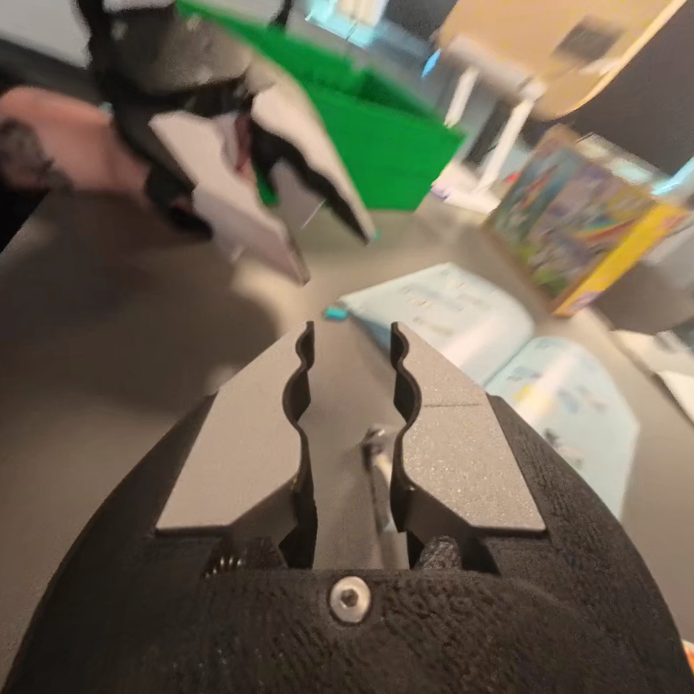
Distance from camera: which is greater, point <229, 151> or point <66, 368>? Return JSON.

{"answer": "point <229, 151>"}

By how much does the camera's distance to point <364, 16> exceed its distance to point <140, 307>? [centimeters] Return JSON.

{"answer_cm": 209.4}

I'd like the distance from the camera to point <379, 438>. [centimeters] Return JSON.

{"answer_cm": 18.8}

Tell me the distance between the camera and point <14, 427>. [centimeters] Return JSON.

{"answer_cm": 14.5}

What distance is point <111, 517> from the camera at? [centimeters] Return JSON.

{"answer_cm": 6.5}

